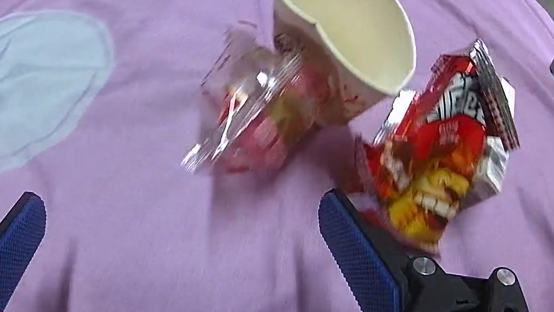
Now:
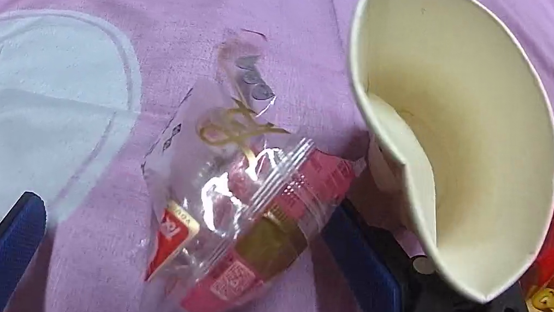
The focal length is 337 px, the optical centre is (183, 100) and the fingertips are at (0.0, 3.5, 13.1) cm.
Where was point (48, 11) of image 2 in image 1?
[43, 11]
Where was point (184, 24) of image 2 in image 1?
[145, 11]
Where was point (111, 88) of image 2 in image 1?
[94, 55]
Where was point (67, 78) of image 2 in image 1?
[61, 51]
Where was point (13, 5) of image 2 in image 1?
[16, 9]
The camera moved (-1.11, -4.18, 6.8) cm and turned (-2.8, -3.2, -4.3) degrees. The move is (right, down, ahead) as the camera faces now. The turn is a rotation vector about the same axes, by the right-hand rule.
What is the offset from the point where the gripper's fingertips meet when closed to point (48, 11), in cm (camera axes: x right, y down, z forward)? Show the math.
In image 1: (43, 11)
Lens distortion: too large to triangulate
Depth ≈ 20.5 cm
Right of the camera ≈ -8.9 cm
Down from the camera ≈ -5.9 cm
Offset = (right, down, depth) - fingertips = (-8.9, -5.9, 20.5) - (0.0, 3.5, 13.1) = (-8.9, -9.4, 7.4) cm
Between the fingers? no
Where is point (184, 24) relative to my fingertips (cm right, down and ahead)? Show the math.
In image 1: (145, 11)
Lens distortion: too large to triangulate
Depth ≈ 19.1 cm
Right of the camera = (x - centre x) · depth / focal length = (184 - 183) · 19.1 / 337 = 0.1 cm
Down from the camera = (y - centre y) · depth / focal length = (24 - 100) · 19.1 / 337 = -4.3 cm
Offset = (right, down, depth) - fingertips = (0.1, -4.3, 19.1) - (0.0, 3.5, 13.1) = (0.1, -7.8, 6.0) cm
Between the fingers? no
